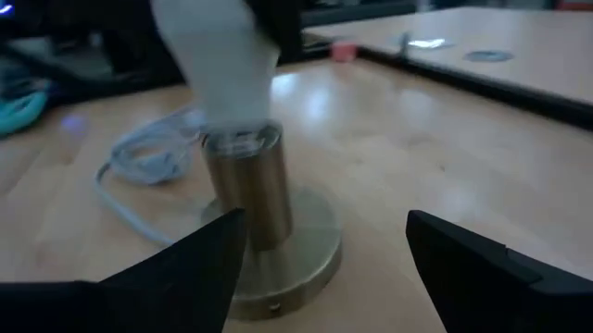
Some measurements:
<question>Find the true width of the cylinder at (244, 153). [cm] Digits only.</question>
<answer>3.6</answer>
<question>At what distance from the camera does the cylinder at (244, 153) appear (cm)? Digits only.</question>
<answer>14.0</answer>
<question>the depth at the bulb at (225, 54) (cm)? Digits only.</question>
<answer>13.1</answer>
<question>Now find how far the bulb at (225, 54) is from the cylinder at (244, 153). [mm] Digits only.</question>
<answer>44</answer>
